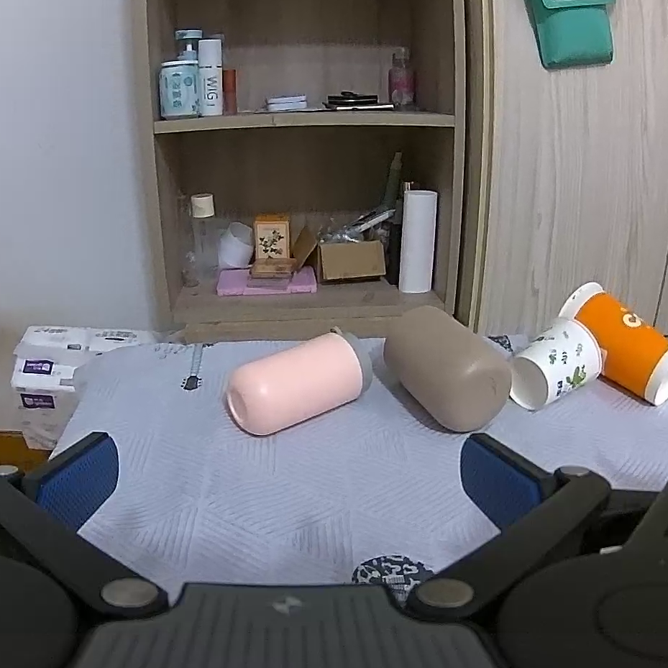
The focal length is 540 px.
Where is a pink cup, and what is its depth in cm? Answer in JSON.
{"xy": [275, 392], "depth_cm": 41.4}
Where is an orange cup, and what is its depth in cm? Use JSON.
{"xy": [642, 359], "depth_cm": 42.8}
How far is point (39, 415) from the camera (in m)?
0.998
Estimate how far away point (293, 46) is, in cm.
95.6
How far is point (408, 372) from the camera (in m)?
0.444
